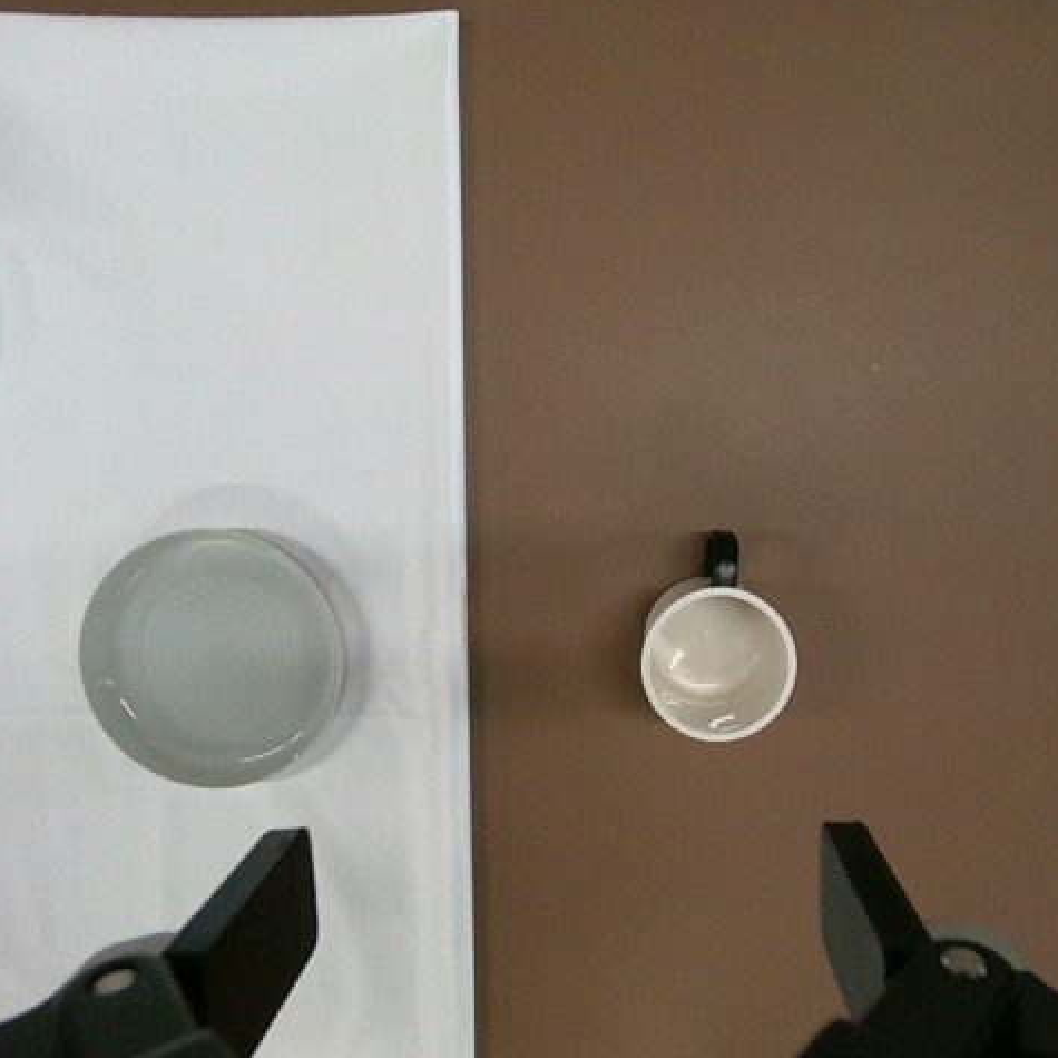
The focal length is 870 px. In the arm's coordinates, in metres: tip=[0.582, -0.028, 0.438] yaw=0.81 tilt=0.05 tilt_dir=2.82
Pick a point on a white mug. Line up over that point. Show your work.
White mug: at (718, 662)
Spot straight below the gripper: (616, 565)
Offset right in the image ≈ 0.070 m
Offset up in the image ≈ -0.068 m
Image right, in the arm's axes = (cos(yaw), sin(yaw)) = (cos(0.81), sin(0.81)) = (0.689, 0.724)
Image up, in the arm's axes = (-sin(yaw), cos(yaw)) = (-0.724, 0.689)
Move = offset right × image right + offset up × image up = 0.070 × (0.689, 0.724) + (-0.068) × (-0.724, 0.689) = (0.097, 0.004) m
Target = tip + move = (0.582, -0.028) + (0.097, 0.004) = (0.679, -0.024) m
Length of the move = √(0.097² + 0.004²) = 0.097 m
Lined up already (within 0.02 m)? 0.097 ≥ 0.02, so no
